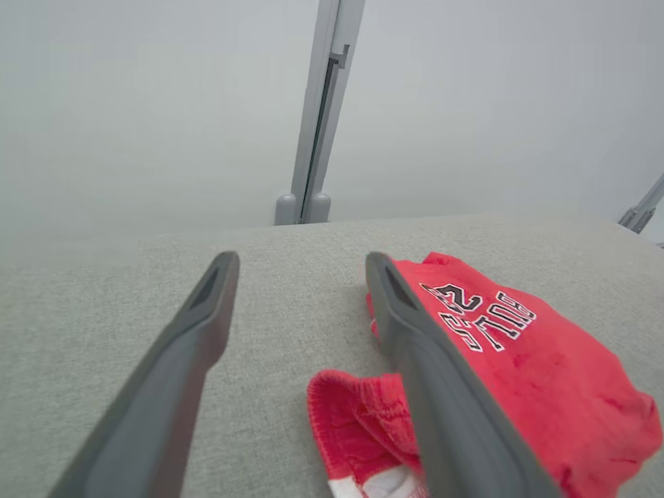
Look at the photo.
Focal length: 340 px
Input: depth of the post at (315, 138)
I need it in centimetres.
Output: It's about 59.0 cm away.
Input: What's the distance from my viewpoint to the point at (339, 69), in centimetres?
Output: Close to 52.3 cm.
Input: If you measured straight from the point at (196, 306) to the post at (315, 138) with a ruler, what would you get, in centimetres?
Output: approx 54.9 cm
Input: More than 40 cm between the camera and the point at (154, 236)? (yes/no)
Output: no
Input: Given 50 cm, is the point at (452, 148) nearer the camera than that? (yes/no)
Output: no
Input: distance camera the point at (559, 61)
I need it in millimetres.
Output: The point at (559, 61) sits about 648 mm away.
